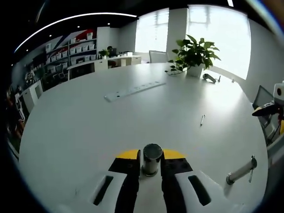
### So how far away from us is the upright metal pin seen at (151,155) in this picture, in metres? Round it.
0.08

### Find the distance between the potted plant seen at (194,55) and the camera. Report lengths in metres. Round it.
0.58

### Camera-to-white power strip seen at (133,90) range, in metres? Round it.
0.37

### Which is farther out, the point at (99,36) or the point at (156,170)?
point at (99,36)

